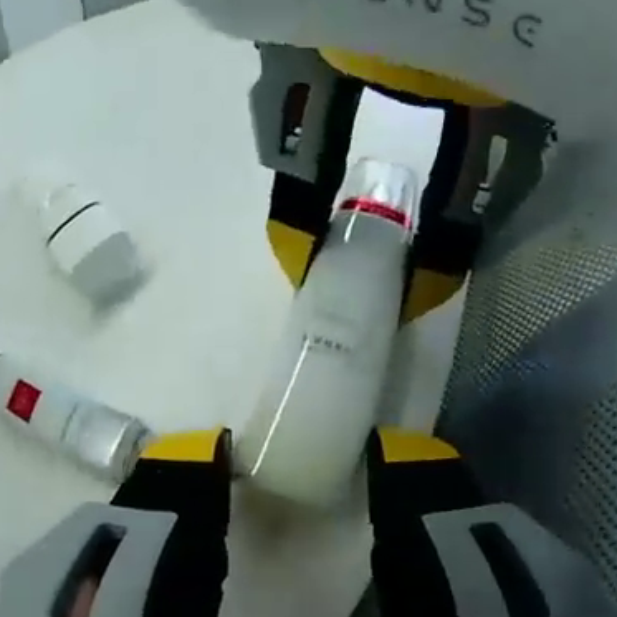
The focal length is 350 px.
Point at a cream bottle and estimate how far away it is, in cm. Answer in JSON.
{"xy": [328, 354], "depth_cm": 11.1}
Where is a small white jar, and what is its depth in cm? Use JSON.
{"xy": [91, 242], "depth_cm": 14.7}
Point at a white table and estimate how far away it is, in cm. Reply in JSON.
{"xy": [179, 123], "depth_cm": 27.4}
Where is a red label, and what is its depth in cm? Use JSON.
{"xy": [23, 399], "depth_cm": 9.8}
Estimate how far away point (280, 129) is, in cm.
10.6
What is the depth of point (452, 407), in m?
0.14
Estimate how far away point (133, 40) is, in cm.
49.7
